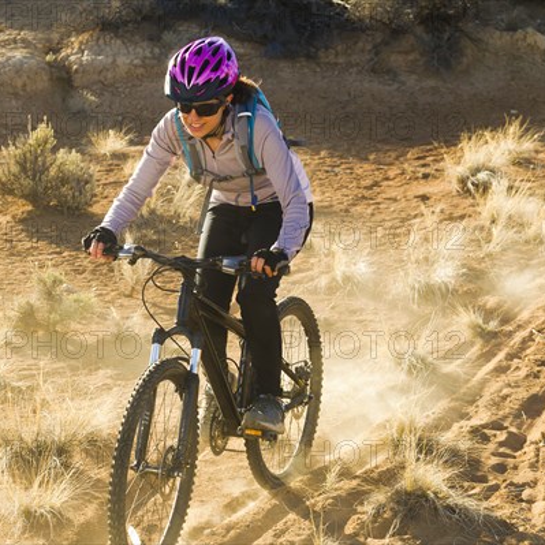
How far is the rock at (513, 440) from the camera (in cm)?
520.7
